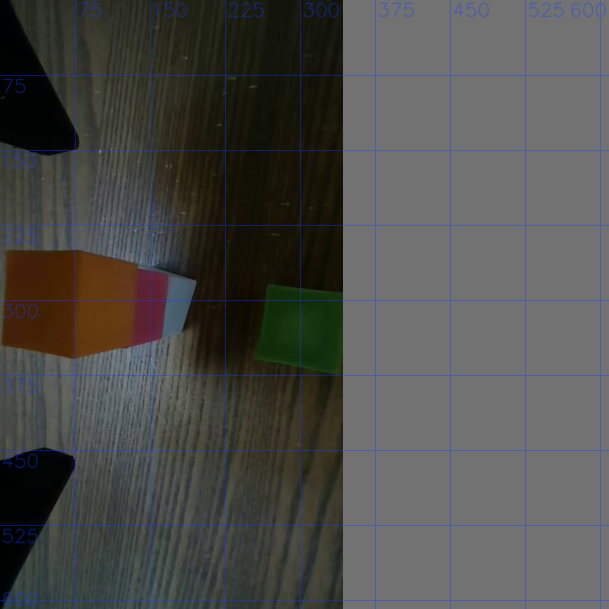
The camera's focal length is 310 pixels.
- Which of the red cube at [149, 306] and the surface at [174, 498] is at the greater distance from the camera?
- the surface at [174, 498]
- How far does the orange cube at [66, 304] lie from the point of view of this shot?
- 7.5 cm
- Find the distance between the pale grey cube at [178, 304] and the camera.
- 13.1 cm
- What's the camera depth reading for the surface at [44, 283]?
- 7.7 cm
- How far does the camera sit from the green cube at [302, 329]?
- 10.0 cm
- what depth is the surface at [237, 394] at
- 13.4 cm
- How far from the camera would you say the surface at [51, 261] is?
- 7.7 cm
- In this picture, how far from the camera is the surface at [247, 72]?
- 13.2 cm
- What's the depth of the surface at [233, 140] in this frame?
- 13.5 cm
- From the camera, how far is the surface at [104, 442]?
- 16.1 cm
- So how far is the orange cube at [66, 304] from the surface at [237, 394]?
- 9.0 cm
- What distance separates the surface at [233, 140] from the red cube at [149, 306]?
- 8.5 cm
